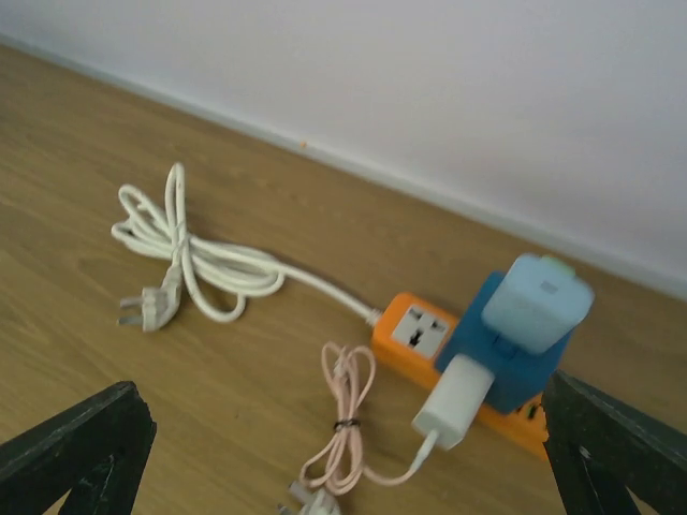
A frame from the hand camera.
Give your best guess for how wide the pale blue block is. Roughly 1.6 inches.
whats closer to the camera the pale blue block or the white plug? The pale blue block.
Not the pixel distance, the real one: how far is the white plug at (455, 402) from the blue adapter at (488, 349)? Roughly 1.4 inches.
